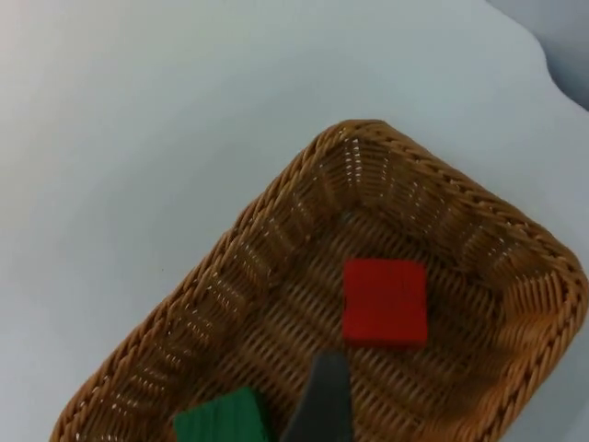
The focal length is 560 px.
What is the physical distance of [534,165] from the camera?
0.418 meters

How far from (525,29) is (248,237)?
0.293m

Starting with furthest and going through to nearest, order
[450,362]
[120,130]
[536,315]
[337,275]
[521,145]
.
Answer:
[120,130]
[521,145]
[337,275]
[450,362]
[536,315]

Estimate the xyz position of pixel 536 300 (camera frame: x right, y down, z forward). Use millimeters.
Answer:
(147, 39, 344)

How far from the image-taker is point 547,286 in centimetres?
33.9

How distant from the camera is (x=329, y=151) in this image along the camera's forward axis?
37.0 centimetres

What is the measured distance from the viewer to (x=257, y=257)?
1.215 feet

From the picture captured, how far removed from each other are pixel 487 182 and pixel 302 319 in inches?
6.72

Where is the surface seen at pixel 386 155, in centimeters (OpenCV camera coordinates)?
(6.1, -5.4, 36.9)

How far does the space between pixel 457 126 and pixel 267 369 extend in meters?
0.234

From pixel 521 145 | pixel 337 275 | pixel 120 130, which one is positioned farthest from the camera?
pixel 120 130

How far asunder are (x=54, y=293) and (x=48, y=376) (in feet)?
0.199

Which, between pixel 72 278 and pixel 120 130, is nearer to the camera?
pixel 72 278

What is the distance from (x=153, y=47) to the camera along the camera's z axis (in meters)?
0.491

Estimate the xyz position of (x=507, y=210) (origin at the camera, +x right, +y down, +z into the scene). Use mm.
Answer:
(129, -16, 340)

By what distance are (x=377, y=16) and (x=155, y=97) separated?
0.200m

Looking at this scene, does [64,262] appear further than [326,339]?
Yes

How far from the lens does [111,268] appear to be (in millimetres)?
425

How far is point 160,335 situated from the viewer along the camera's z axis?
34.2 centimetres

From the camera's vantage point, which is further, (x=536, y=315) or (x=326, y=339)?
(x=326, y=339)

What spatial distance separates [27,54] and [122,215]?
0.188m

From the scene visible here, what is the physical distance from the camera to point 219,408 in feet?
1.058

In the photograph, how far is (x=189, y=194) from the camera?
1.443 feet
